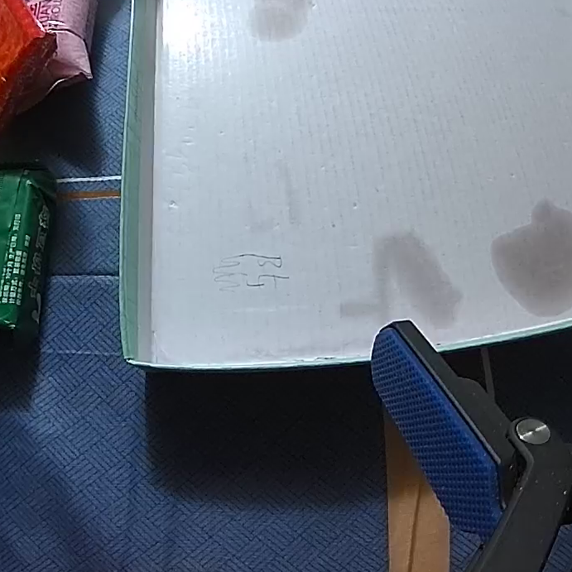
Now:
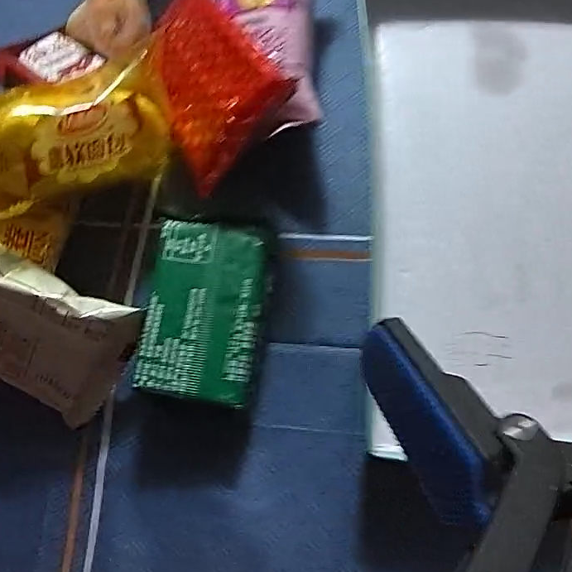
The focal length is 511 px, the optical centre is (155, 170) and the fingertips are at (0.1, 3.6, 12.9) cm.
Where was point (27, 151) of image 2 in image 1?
out of view
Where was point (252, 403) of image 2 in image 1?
[37, 329]
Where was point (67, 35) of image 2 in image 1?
out of view
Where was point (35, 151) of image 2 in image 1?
out of view
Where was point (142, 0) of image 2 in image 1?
out of view
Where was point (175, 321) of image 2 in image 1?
out of view
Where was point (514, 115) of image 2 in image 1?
[293, 56]
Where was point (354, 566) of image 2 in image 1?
[151, 487]
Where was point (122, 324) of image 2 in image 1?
out of view
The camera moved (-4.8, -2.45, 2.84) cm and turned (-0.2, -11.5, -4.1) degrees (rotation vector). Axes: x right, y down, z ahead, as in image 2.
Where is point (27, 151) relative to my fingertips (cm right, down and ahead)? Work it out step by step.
Same point in image 1: out of view, so can't triangulate
Depth by eye ≈ 18.3 cm
Right of the camera = (x − centre x) × depth ÷ focal length = (27 − 155) × 18.3 ÷ 511 = -4.6 cm
Down from the camera = (y − centre y) × depth ÷ focal length = (151 − 170) × 18.3 ÷ 511 = -0.7 cm
Offset = (right, down, depth) − fingertips = (-4.6, -0.7, 18.3) − (0.1, 3.6, 12.9) = (-4.7, -4.3, 5.4) cm
Is that point where the fingertips would close? no
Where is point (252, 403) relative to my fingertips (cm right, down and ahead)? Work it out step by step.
Same point in image 1: (37, 329)
Lens distortion: too large to triangulate
Depth by eye ≈ 17.6 cm
Right of the camera ≈ 3.7 cm
Down from the camera ≈ 8.8 cm
Offset = (right, down, depth) − fingertips = (3.7, 8.8, 17.6) − (0.1, 3.6, 12.9) = (3.6, 5.2, 4.7) cm
Is that point where the fingertips would close? no
